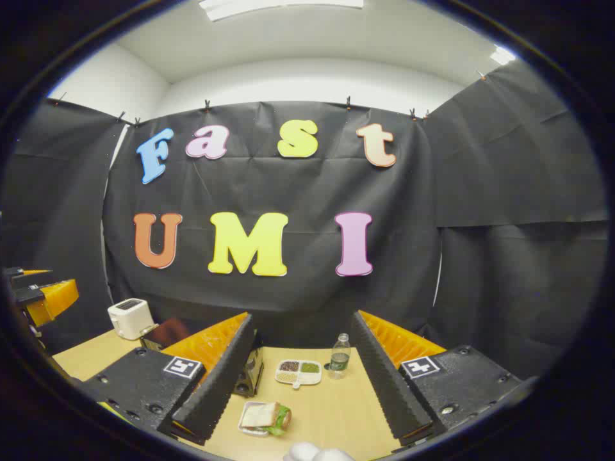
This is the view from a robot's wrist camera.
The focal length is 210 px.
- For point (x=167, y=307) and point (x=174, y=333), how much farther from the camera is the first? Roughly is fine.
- Point (x=167, y=307) is farther by 31 cm.
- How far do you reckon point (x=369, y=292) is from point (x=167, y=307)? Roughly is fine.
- They're about 95 cm apart.
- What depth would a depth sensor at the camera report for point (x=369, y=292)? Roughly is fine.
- Around 82 cm.
